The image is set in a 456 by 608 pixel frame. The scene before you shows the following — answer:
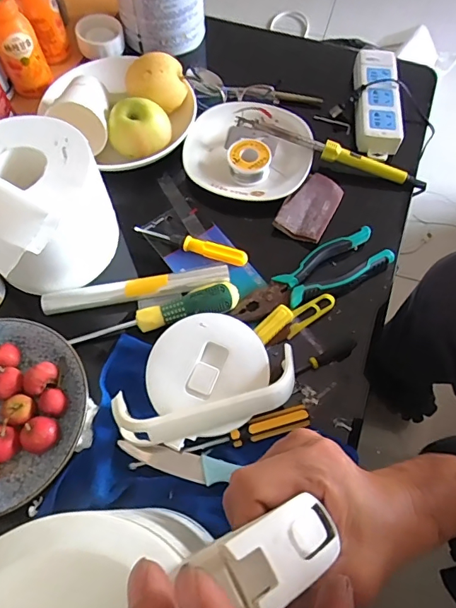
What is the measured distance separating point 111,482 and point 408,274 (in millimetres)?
794

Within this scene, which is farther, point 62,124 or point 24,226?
point 62,124

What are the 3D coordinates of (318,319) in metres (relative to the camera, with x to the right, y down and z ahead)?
(0.098, 0.017, 0.483)

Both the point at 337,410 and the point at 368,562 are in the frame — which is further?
the point at 337,410

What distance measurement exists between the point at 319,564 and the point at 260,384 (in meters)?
0.237

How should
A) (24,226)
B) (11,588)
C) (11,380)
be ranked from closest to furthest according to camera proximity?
1. (11,588)
2. (24,226)
3. (11,380)

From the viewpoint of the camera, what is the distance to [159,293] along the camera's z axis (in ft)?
1.586

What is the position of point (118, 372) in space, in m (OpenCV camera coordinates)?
(-0.110, 0.069, 0.456)

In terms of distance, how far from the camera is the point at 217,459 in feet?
1.360

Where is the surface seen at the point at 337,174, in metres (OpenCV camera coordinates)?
(0.144, -0.171, 0.586)

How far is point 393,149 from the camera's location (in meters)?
0.572

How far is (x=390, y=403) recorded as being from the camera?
0.783 metres

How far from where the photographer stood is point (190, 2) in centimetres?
59.9

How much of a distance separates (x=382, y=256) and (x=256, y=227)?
0.152m

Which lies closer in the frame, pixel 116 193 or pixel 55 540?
pixel 55 540

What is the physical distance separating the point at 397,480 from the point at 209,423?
0.173 meters

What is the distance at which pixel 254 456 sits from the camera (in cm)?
41.9

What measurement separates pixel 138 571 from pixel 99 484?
0.252 metres

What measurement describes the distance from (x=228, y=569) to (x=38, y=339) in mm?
328

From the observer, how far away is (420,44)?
115.8cm

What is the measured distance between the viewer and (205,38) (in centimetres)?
68.9

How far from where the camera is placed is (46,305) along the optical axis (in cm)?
47.5

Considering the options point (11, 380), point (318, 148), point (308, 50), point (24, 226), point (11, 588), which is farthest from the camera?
point (308, 50)
